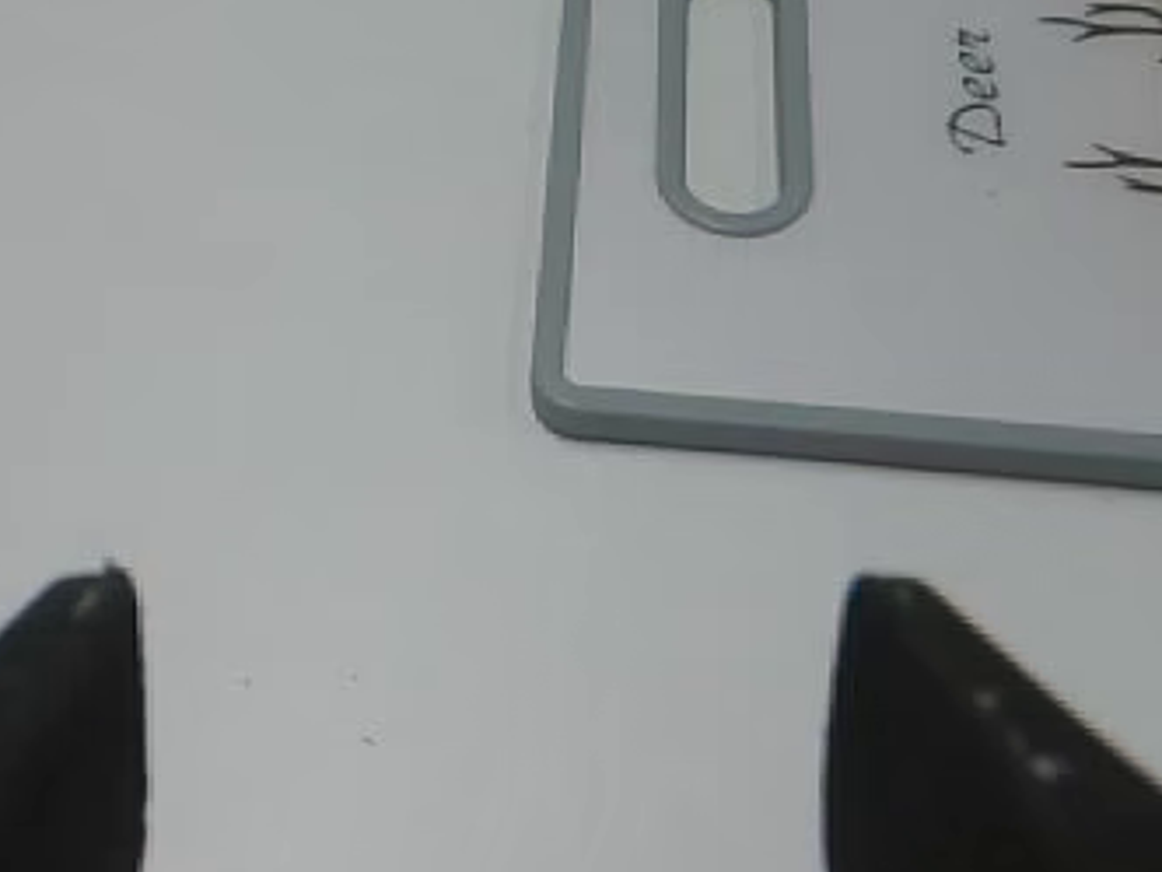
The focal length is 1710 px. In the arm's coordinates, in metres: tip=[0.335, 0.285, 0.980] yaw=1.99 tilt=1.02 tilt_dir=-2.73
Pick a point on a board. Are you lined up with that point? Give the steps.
Board: pixel (897, 302)
Going straight down, the gripper lands: below the image
Error right in the image: about 0.110 m
Error up in the image: about 0.200 m
Image right, in the arm's axes = (cos(yaw), sin(yaw)) = (cos(1.99), sin(1.99)) = (-0.407, 0.913)
Image up, in the arm's axes = (-sin(yaw), cos(yaw)) = (-0.913, -0.407)
Move = error right * image right + error up * image up = 0.110 * (-0.407, 0.913) + 0.200 * (-0.913, -0.407) = (-0.227, 0.019) m
Target = tip + move = (0.335, 0.285) + (-0.227, 0.019) = (0.108, 0.304) m
Length of the move = sqrt((-0.227)^2 + 0.019^2) = 0.228 m
Lined up (within 0.02 m)? 0.228 >= 0.02, so no
